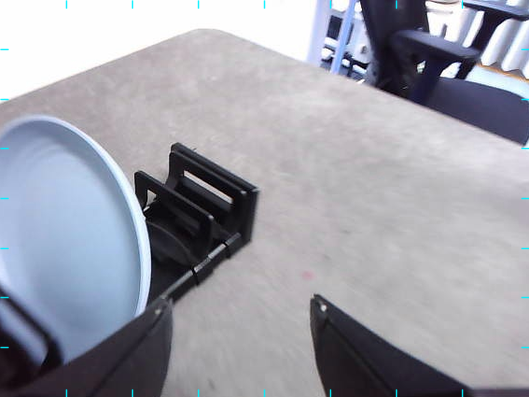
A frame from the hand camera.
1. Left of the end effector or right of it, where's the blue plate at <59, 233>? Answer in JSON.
{"estimate": "left"}
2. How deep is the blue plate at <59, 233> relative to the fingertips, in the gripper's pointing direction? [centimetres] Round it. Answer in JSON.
{"estimate_cm": 21}
